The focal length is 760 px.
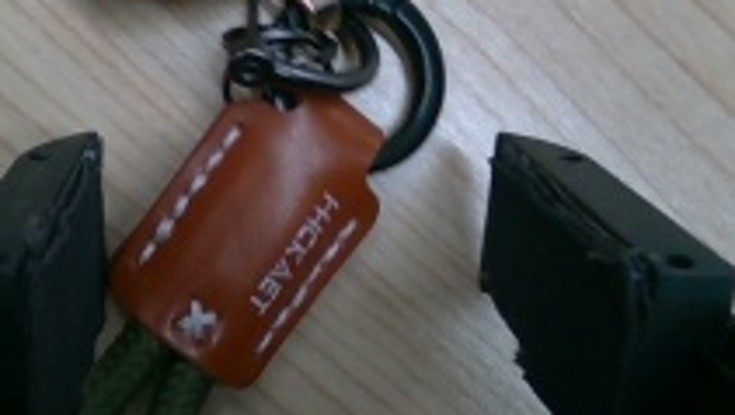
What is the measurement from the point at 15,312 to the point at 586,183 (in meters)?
0.06

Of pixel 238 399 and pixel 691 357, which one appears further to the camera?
pixel 238 399

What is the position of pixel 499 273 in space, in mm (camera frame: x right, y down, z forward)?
(16, 8, 99)

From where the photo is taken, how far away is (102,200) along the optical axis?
97 mm

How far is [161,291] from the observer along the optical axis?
9.9cm

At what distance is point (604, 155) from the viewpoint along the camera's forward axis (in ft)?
0.40

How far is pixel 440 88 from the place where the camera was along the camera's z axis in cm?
11.4

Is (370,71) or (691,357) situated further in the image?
(370,71)

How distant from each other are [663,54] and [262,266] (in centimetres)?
6.9

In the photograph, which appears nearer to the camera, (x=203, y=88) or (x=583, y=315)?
(x=583, y=315)

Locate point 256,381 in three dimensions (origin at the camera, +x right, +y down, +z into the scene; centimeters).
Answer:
(-1.6, 2.5, 11.0)

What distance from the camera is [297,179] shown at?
102 mm

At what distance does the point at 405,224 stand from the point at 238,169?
1.08 inches

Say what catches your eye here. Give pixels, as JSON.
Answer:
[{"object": "black ring", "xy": [412, 68]}]

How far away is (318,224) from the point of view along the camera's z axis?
103 millimetres

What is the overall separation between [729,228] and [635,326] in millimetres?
61

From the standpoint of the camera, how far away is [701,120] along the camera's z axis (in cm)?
12.4

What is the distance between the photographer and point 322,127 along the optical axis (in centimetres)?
10.4
